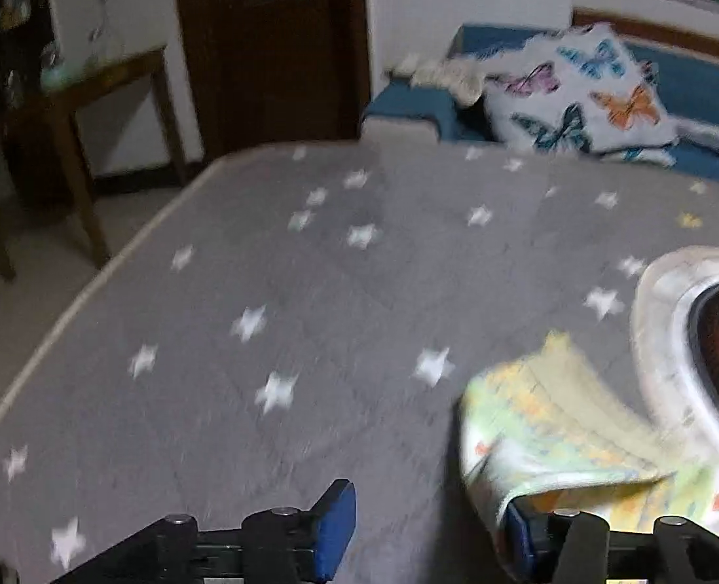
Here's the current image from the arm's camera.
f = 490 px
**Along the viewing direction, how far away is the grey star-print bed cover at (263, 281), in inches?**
14.2 in from the camera.

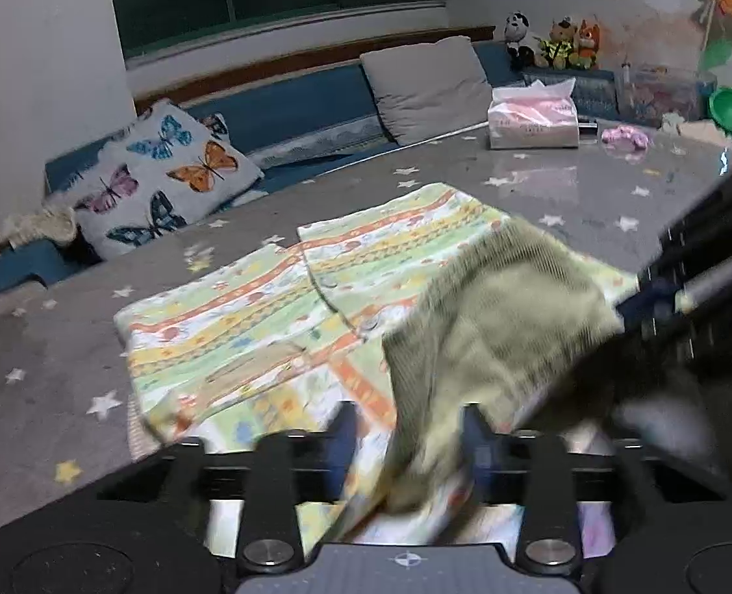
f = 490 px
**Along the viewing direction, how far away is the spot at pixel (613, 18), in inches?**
72.0 in from the camera.

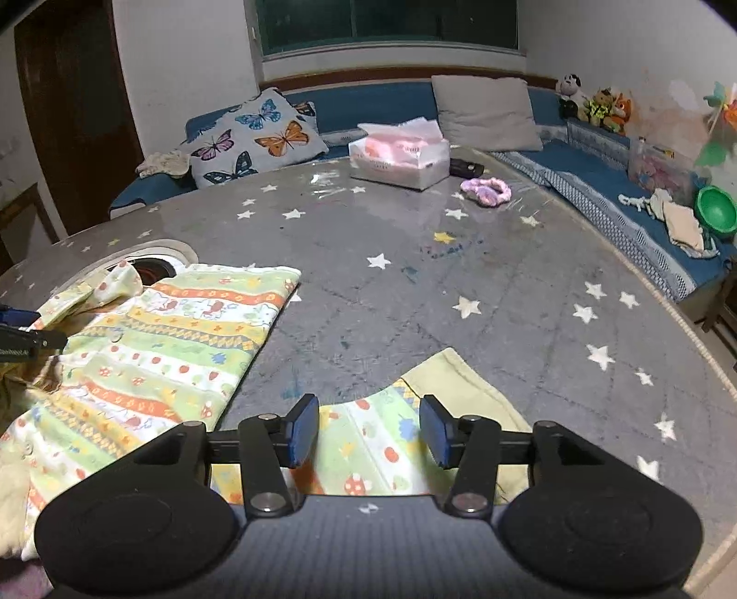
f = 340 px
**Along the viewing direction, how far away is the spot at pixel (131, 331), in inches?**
10.1 in from the camera.

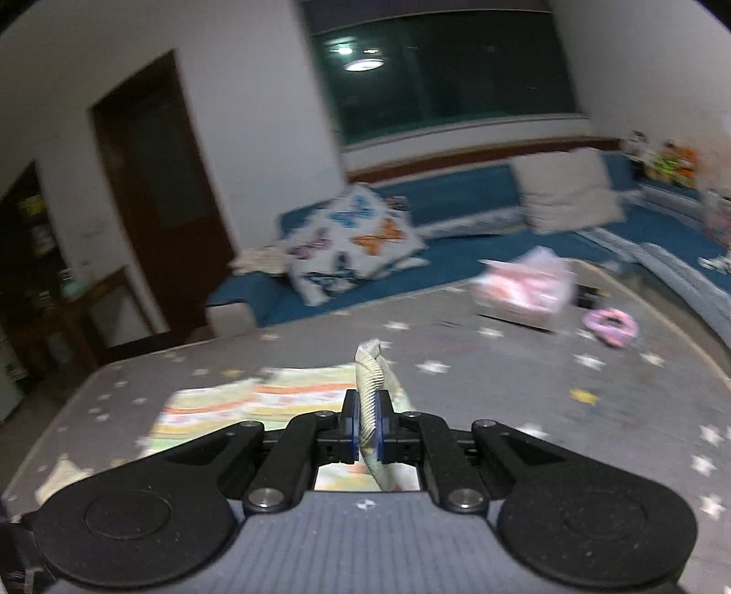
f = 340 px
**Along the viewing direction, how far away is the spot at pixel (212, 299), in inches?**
53.8 in from the camera.

